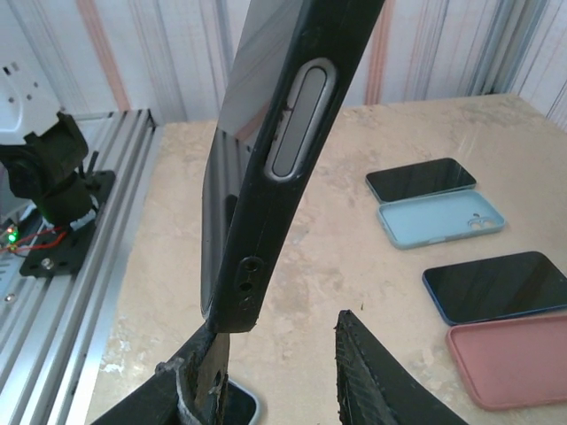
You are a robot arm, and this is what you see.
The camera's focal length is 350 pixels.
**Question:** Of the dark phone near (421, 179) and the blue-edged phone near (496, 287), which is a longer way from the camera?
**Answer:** The more distant is the dark phone.

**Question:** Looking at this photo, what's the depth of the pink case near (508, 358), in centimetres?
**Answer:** Close to 32.3cm.

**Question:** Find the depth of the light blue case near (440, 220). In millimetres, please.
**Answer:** Approximately 452mm.

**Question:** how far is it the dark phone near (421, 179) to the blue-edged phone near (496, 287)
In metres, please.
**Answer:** Around 0.188m.

